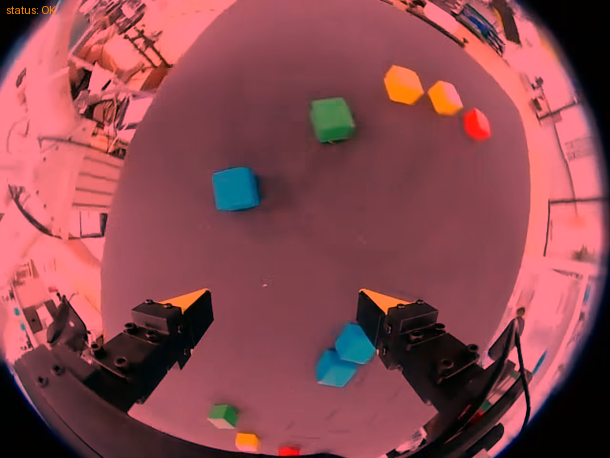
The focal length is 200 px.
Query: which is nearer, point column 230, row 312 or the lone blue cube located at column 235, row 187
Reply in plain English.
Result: The nearer one is the lone blue cube located at column 235, row 187.
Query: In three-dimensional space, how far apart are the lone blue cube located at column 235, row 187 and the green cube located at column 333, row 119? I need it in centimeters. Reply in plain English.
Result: Roughly 10 centimetres in a straight line.
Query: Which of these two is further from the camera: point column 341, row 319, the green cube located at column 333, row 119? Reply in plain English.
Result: Point column 341, row 319, by depth.
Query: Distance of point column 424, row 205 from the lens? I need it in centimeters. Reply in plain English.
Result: Looks like 19 centimetres.
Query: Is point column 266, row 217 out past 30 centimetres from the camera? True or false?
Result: false
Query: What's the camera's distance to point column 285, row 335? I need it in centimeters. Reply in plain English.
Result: Close to 19 centimetres.
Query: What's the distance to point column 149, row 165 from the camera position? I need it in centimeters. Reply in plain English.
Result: It's about 17 centimetres away.
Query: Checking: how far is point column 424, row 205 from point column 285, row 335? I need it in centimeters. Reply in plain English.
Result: approx 20 centimetres
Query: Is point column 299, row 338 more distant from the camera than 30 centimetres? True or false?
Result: false
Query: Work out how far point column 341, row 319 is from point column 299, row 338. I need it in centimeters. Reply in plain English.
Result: Around 5 centimetres.
